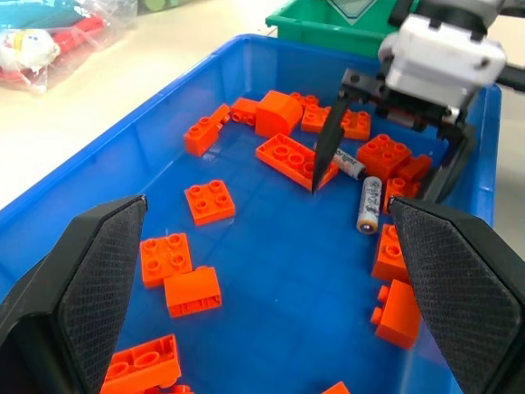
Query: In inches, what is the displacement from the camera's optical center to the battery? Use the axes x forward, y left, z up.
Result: (9.4, -3.6, -0.8)
